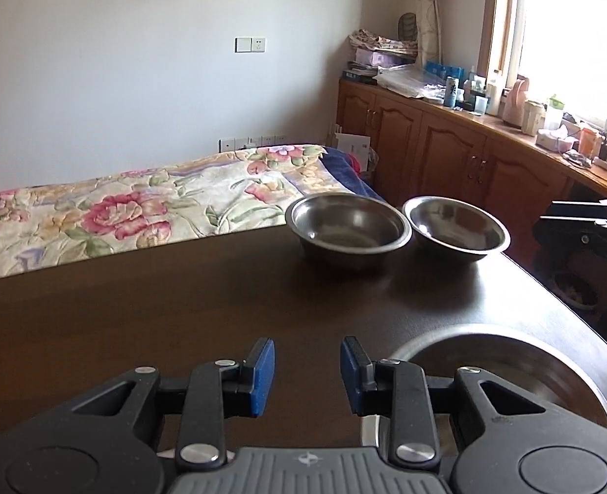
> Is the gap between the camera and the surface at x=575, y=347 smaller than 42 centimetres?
yes
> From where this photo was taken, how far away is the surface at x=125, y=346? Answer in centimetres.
26.8 centimetres
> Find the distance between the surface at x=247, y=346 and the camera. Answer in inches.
11.1 inches
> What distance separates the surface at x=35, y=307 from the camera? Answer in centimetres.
29.1 centimetres
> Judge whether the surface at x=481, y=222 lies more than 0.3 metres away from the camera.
yes
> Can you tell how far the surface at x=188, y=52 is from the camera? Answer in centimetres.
171.0 centimetres
